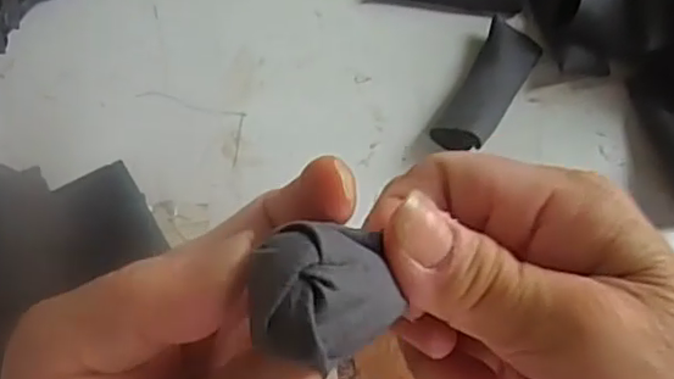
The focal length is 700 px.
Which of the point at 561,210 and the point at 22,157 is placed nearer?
the point at 561,210

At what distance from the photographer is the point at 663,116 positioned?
49.8 cm

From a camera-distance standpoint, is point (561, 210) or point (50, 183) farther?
point (50, 183)

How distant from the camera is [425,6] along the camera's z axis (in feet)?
1.713

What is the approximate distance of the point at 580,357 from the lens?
154 millimetres

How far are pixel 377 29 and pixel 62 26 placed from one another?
0.226 metres

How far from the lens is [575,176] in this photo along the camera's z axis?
177 millimetres

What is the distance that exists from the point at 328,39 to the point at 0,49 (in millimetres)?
229

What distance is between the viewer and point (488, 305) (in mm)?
164

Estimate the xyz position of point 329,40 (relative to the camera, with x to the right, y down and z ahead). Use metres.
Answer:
(-0.007, -0.107, 0.505)

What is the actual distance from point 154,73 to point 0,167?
0.121 meters

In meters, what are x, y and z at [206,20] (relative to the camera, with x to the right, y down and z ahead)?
(-0.095, -0.123, 0.496)

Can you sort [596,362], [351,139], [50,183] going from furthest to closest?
[351,139], [50,183], [596,362]

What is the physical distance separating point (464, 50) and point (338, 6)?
0.096 metres

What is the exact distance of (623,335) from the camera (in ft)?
0.502

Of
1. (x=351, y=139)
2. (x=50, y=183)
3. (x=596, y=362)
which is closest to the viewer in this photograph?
(x=596, y=362)

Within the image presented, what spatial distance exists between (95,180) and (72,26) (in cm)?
12.3

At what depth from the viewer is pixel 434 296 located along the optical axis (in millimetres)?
168

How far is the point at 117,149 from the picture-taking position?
444 mm

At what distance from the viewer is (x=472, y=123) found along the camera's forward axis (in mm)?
461

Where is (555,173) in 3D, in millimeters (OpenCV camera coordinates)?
(52, -4, 177)

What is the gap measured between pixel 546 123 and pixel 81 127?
315 millimetres

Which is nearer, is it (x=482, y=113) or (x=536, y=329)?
(x=536, y=329)
